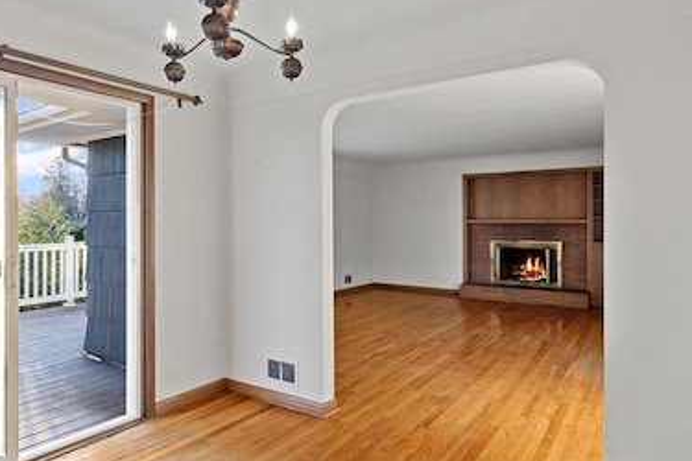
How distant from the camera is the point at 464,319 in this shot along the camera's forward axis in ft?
21.8

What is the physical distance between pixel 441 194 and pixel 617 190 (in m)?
6.19

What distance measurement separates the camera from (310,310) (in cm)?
334

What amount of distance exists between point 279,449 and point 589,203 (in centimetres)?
651

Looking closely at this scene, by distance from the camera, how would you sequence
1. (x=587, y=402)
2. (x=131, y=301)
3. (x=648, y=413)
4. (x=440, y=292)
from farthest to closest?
(x=440, y=292) → (x=587, y=402) → (x=131, y=301) → (x=648, y=413)

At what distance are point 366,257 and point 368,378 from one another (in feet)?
16.7

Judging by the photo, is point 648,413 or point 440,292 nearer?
point 648,413

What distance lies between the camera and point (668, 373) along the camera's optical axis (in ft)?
8.03

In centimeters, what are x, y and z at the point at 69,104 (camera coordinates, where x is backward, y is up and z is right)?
(-295, 81, -178)

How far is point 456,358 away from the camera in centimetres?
481

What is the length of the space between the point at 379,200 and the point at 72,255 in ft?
17.2

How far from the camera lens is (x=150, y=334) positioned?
3.04m

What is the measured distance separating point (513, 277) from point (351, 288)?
2.51 m

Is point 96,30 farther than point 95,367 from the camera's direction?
No

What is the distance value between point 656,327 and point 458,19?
5.72 feet

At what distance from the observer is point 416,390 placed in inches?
153

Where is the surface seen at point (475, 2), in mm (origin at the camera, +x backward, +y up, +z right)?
(-2644, 1131, 610)

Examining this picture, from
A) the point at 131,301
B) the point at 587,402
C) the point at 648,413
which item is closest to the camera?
the point at 648,413

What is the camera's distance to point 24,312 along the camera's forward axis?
5864mm

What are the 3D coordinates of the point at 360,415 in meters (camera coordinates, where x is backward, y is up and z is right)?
(-3.33, -1.19, 0.07)

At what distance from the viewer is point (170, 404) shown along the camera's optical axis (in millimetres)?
3168

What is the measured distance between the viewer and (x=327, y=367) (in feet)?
11.0

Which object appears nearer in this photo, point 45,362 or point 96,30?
point 96,30
